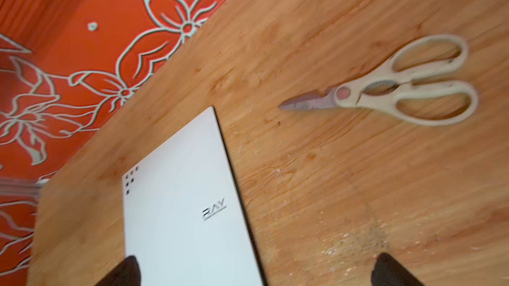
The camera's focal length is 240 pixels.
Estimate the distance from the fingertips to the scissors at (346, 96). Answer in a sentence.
The distance separating the scissors at (346, 96) from the fingertips is 0.218 m.
